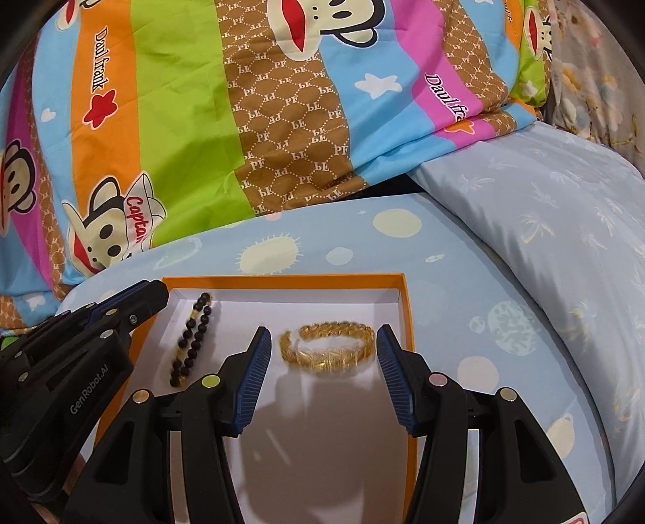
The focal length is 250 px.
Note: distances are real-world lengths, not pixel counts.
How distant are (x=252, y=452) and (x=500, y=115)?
577 mm

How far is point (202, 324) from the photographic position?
0.184 meters

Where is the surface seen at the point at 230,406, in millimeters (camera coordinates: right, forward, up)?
(-29, 66, -42)

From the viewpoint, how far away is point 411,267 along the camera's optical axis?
204 mm

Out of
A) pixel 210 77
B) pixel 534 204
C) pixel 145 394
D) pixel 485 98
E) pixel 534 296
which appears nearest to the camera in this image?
pixel 145 394

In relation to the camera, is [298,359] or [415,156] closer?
[298,359]

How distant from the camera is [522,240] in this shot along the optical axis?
0.519 feet

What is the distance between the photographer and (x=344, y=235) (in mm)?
247

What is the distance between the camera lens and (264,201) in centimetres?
29.0

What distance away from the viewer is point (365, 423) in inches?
4.85

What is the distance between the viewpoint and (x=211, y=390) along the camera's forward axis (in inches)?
2.70

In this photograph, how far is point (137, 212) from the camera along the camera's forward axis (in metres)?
0.278

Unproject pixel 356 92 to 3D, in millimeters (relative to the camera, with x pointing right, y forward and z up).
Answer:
(43, 267, 236)

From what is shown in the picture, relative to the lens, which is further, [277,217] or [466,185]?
[277,217]

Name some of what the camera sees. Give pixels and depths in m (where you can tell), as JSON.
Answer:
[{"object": "orange-rimmed white box", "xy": [282, 280], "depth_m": 0.178}, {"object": "gold leaf-pattern bangle", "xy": [327, 347]}, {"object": "pale blue pillow", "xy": [544, 226]}, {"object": "dark bead bracelet", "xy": [192, 339]}]

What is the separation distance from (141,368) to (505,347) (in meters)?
0.279

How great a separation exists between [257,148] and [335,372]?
273mm

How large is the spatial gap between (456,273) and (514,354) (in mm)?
86
